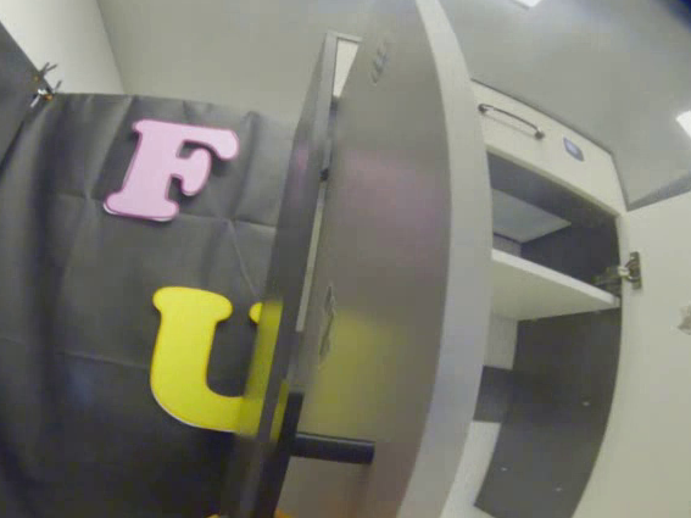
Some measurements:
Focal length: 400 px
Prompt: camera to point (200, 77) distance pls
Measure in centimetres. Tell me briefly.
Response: Relative to the camera, point (200, 77) sits at a depth of 180 cm.

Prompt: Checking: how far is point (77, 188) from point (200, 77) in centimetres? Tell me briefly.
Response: The distance of point (77, 188) from point (200, 77) is about 152 cm.

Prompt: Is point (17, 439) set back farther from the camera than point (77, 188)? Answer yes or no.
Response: No

